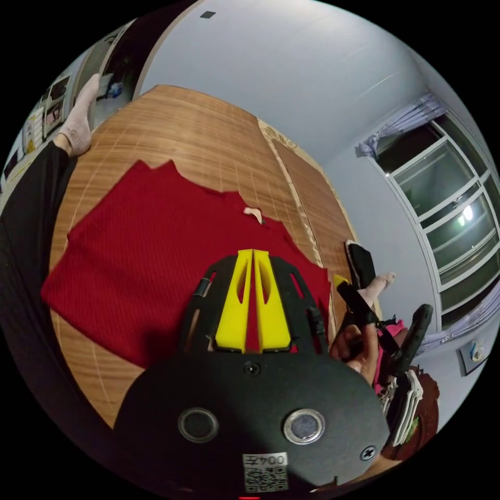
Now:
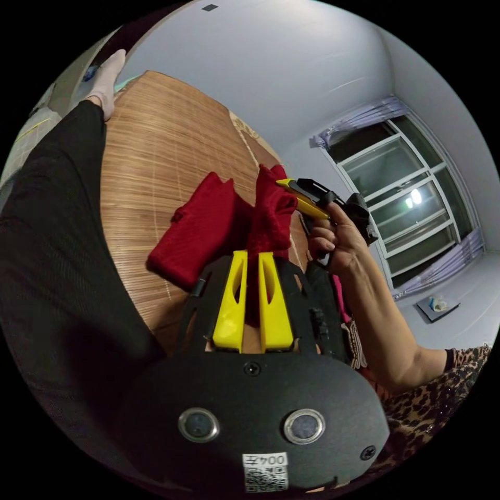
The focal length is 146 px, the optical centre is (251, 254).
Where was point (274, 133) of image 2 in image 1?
[316, 142]
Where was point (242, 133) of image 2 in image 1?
[273, 142]
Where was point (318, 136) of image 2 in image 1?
[364, 144]
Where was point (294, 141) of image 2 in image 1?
[339, 151]
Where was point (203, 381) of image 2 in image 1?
on the gripper
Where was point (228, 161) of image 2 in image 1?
[236, 177]
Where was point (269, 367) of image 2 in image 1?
on the gripper
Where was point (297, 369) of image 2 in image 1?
on the gripper
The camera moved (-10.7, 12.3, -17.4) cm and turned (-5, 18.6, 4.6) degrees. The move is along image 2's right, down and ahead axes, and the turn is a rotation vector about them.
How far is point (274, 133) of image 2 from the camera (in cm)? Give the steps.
Match in image 1: (316, 142)
Lens distortion: too large to triangulate
Depth by eye ≈ 198.5 cm
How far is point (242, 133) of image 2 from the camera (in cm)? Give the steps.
Match in image 1: (273, 142)
Lens distortion: too large to triangulate
Depth by eye ≈ 93.8 cm
